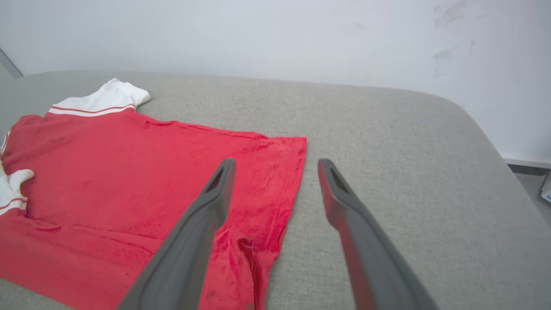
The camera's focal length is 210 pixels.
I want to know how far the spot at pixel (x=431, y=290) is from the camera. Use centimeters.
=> roughly 18 cm
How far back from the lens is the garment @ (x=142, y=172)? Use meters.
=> roughly 0.26 m
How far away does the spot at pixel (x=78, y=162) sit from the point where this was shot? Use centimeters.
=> roughly 27 cm
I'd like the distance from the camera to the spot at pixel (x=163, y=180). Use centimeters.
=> roughly 25 cm
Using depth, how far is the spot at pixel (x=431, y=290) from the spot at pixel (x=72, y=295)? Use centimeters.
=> roughly 32 cm
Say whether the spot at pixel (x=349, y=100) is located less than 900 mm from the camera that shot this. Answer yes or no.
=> yes
